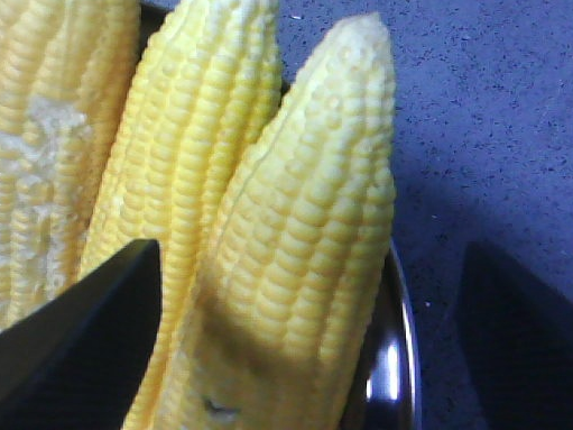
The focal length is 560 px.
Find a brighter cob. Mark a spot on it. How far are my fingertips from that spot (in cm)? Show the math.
Where the fingertips would meet: pixel (317, 281), depth ≈ 12.0 cm
Brighter cob: pixel (288, 273), depth ≈ 12.1 cm
Ahead = object depth - fingertip depth = 12.1 - 12.0 = 0.1 cm
Right of the fingertips ≈ -0.6 cm
Down from the fingertips ≈ -0.2 cm
Total distance = √(ahead² + right² + down²) = √(0.1² + (-0.6)² + (-0.2)²) = 0.6 cm
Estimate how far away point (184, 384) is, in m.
0.139
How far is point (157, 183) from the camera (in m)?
0.147
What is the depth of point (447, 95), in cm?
32.4
